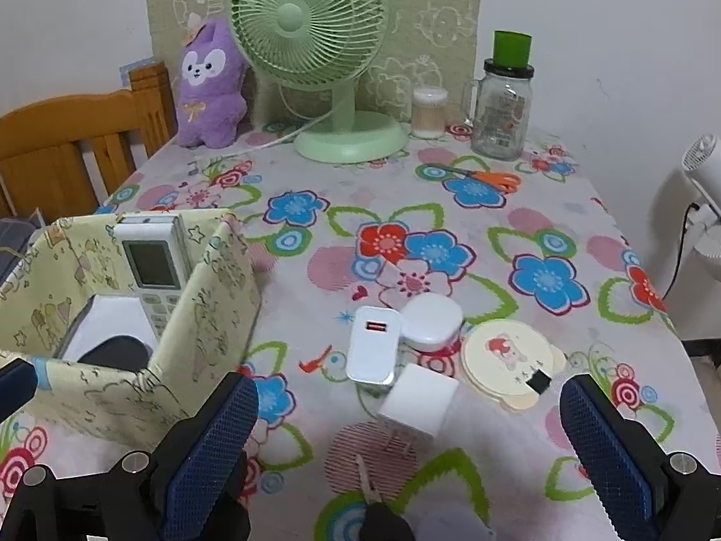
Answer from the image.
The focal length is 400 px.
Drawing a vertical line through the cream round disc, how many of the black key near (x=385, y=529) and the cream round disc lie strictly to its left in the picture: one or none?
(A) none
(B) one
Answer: B
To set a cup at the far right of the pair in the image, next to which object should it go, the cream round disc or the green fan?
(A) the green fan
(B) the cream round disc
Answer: B
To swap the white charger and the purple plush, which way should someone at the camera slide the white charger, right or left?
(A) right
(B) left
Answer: B
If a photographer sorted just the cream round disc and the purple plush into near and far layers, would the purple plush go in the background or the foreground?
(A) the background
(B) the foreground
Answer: A
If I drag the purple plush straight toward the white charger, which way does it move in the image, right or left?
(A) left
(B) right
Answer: B
